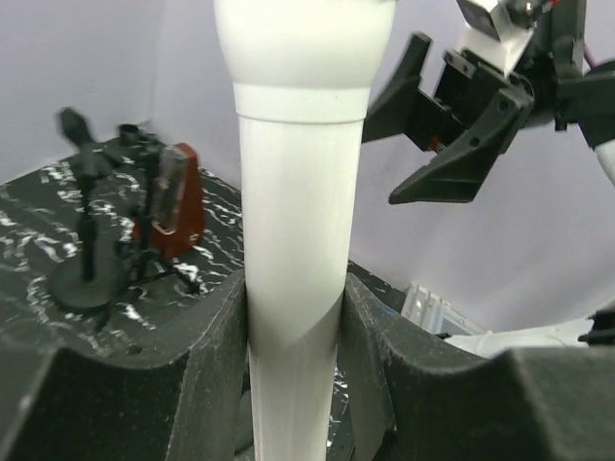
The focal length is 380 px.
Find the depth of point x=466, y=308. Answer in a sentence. Its depth is about 844 mm.
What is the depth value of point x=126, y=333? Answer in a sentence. It's roughly 555 mm from the lens.
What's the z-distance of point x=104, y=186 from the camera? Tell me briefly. Close to 738 mm.
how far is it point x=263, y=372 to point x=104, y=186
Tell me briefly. Looks like 729 mm.
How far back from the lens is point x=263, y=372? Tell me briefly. 134 mm.
